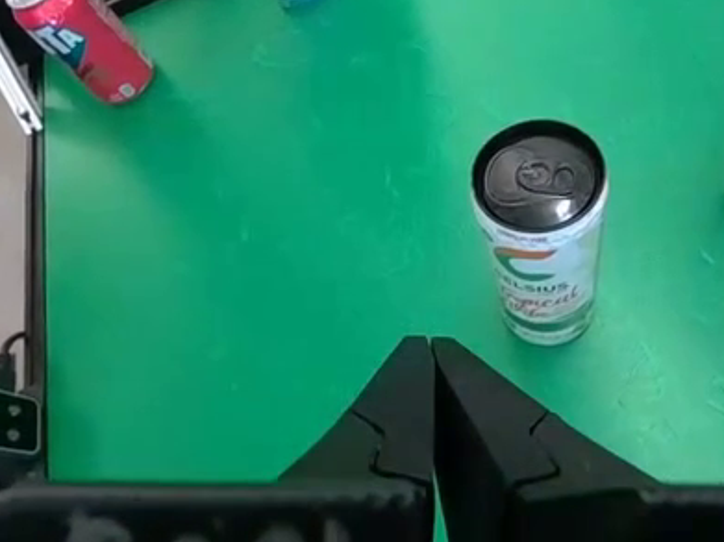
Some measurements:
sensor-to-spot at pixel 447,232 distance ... 43 cm
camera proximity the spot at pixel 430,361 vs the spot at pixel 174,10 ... The spot at pixel 430,361
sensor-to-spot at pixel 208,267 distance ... 48 cm
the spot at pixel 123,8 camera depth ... 65 cm
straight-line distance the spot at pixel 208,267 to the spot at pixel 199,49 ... 25 cm
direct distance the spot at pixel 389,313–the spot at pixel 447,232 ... 7 cm
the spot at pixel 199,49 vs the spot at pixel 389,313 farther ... The spot at pixel 199,49
